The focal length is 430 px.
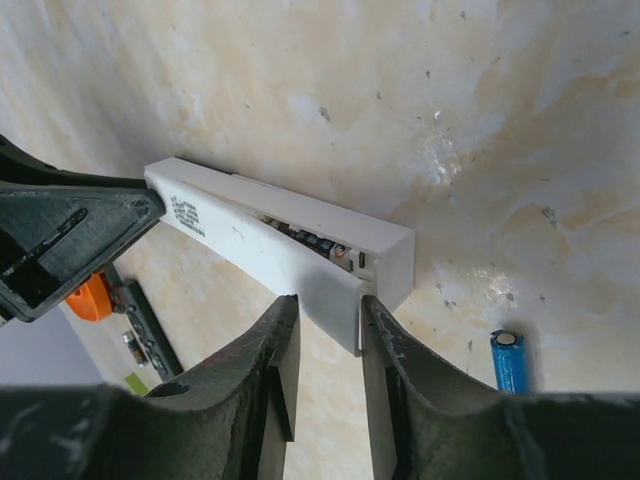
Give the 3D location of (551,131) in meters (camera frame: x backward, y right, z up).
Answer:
(-0.108, 0.060, 0.028)

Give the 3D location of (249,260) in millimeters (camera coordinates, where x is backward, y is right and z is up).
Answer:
(-179, -29, -8)

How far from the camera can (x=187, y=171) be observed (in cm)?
21.7

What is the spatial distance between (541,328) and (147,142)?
0.772 ft

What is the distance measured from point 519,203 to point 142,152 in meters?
0.23

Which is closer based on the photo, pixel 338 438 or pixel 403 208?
pixel 403 208

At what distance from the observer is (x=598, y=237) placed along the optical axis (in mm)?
111

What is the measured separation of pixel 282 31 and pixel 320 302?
98 millimetres

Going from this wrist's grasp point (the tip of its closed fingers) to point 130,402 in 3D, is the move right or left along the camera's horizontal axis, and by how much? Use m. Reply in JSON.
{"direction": "left", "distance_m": 0.019}

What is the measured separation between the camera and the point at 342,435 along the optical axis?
0.26 m

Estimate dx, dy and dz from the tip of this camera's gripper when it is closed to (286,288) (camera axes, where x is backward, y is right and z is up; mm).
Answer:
(-16, -16, 3)

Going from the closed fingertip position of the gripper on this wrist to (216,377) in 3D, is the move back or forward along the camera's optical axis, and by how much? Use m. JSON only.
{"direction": "back", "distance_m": 0.070}

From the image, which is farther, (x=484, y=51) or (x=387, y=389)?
(x=484, y=51)

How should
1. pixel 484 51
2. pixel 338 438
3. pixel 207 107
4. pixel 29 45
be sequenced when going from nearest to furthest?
pixel 484 51 < pixel 207 107 < pixel 338 438 < pixel 29 45

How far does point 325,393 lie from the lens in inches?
9.72

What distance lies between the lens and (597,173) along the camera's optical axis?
0.345 ft

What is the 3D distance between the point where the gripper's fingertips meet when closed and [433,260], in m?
0.04

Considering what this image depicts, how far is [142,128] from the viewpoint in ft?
0.86

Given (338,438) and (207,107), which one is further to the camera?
(338,438)

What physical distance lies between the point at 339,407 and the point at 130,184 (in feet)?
0.56

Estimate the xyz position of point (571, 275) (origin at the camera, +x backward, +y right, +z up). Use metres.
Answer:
(-0.120, 0.072, -0.010)

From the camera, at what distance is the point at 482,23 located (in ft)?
0.36

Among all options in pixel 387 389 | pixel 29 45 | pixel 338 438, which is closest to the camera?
pixel 387 389

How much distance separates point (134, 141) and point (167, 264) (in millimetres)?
94

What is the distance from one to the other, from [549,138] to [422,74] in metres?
0.04

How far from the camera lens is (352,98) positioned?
5.81 inches

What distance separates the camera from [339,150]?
0.16 m
